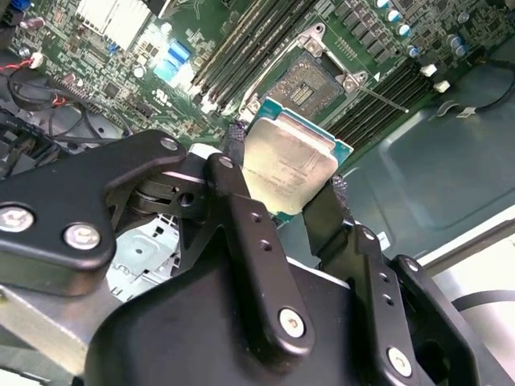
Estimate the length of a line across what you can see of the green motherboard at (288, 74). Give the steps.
Physical size ≈ 36.5 cm
Edge pixels: (47, 74), (463, 74)
Size in pixels = 463 - 47 = 416 px
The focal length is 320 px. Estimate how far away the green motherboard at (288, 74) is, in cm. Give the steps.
Depth = focal length * physical size / size in pixels = 320 * 36.5 / 416 = 28.1 cm
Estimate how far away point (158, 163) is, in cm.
9.4
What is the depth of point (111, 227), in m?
0.067
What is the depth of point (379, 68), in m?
0.272
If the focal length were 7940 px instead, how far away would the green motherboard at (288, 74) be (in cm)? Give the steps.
Depth = focal length * physical size / size in pixels = 7940 * 36.5 / 416 = 696.7 cm
